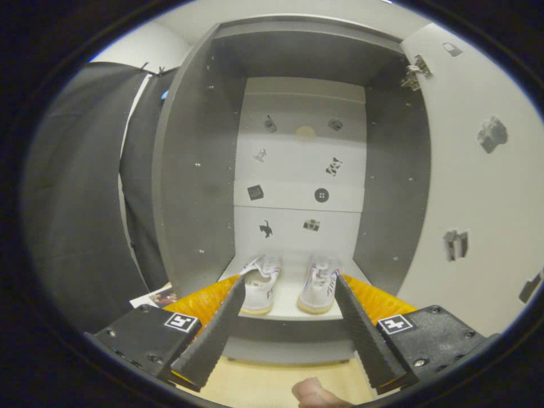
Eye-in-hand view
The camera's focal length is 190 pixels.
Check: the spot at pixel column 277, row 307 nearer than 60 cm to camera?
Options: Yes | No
Yes
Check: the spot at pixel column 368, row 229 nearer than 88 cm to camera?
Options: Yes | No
Yes
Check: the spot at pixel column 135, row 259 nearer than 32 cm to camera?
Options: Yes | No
No
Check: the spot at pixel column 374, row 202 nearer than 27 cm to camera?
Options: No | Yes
No
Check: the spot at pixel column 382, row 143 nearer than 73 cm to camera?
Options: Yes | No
Yes
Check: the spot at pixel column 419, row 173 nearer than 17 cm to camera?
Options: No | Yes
No
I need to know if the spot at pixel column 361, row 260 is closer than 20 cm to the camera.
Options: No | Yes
No
